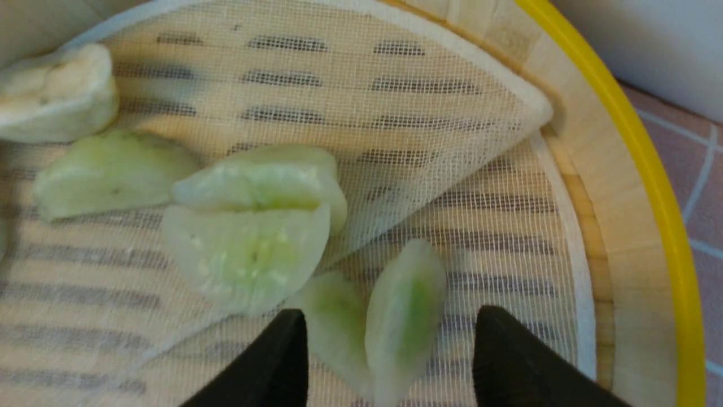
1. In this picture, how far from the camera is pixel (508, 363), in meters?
0.092 meters
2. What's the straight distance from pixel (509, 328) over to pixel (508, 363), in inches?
0.4 inches
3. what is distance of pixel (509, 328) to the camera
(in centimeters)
9.9 centimeters
